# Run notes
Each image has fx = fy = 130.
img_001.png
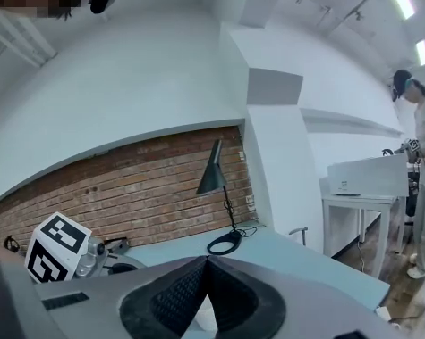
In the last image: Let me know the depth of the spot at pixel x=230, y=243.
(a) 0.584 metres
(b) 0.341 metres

(a)

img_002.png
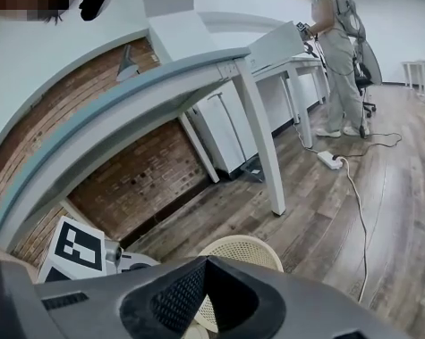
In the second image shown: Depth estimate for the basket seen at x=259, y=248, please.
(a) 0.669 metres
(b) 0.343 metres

(b)

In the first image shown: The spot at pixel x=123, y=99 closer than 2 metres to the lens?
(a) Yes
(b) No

(a)

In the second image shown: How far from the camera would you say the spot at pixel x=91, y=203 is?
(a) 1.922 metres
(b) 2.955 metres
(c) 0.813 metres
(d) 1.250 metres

(c)

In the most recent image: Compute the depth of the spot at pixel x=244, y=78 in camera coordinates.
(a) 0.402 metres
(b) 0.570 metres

(a)

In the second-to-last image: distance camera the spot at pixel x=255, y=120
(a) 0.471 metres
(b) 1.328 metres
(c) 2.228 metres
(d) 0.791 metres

(d)

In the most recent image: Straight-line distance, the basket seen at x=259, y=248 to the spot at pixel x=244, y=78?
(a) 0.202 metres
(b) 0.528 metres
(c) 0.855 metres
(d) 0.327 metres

(b)

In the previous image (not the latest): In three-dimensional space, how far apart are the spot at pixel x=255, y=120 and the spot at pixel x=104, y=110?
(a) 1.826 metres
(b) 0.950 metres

(b)

